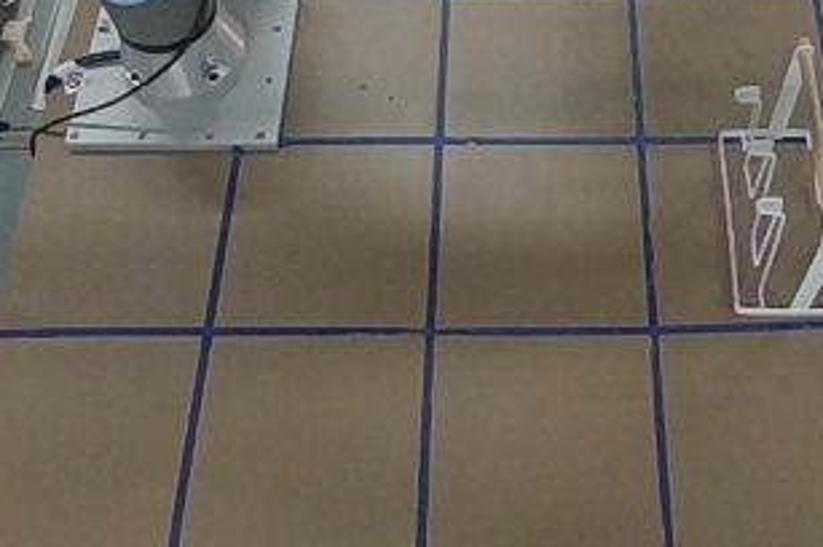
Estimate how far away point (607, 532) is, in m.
0.960
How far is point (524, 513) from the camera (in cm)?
97.2
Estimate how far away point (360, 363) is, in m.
1.048
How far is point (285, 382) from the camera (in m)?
1.037
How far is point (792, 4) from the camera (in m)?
1.282
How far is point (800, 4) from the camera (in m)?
1.281
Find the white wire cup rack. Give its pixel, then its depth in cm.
(792, 234), 111.4 cm
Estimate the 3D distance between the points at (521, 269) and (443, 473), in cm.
23.7
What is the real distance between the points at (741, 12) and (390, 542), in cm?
76.9
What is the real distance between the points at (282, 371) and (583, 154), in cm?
42.1
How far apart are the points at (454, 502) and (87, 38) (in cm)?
75.2
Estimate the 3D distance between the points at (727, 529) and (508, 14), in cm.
67.8
